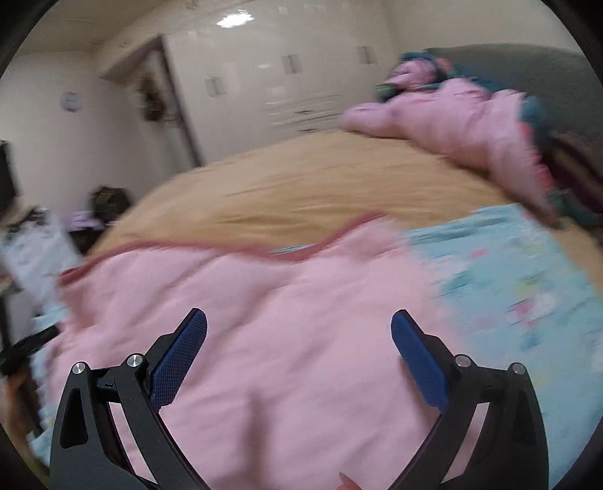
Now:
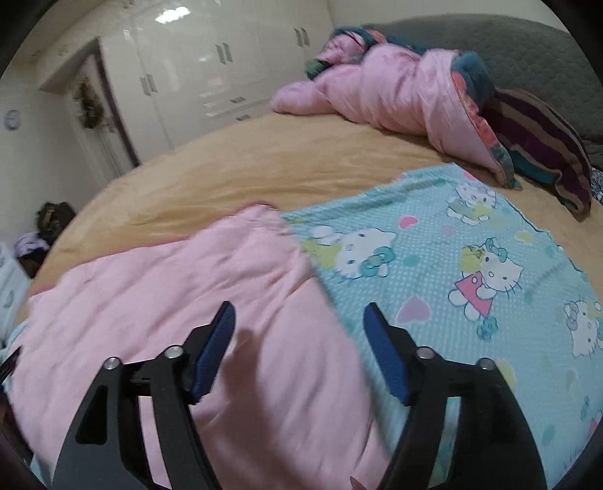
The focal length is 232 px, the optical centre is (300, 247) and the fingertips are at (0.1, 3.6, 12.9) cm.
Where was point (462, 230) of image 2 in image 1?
[519, 263]
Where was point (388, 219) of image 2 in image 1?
[463, 249]
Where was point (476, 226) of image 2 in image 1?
[530, 261]
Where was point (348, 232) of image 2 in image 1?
[434, 257]
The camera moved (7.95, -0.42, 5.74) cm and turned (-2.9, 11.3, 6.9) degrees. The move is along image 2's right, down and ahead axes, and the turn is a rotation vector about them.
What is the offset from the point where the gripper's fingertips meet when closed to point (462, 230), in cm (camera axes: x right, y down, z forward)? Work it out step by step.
Same point in image 1: (519, 263)
Lens distortion: too large to triangulate
Depth ~ 24.3 cm
Right of the camera ~ 20.8 cm
Down from the camera ~ -2.2 cm
Offset = (right, down, depth) - fingertips = (20.8, -2.2, 24.3) - (0.1, 3.6, 12.9) = (20.7, -5.8, 11.4) cm
If I closed now, would that point be between the fingertips? no
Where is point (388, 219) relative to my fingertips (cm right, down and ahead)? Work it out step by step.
Same point in image 1: (463, 249)
Lens distortion: too large to triangulate
Depth ~ 29.1 cm
Right of the camera ~ 11.8 cm
Down from the camera ~ -3.7 cm
Offset = (right, down, depth) - fingertips = (11.8, -3.7, 29.1) - (0.1, 3.6, 12.9) = (11.7, -7.3, 16.2) cm
If I closed now, would that point be between the fingertips? no
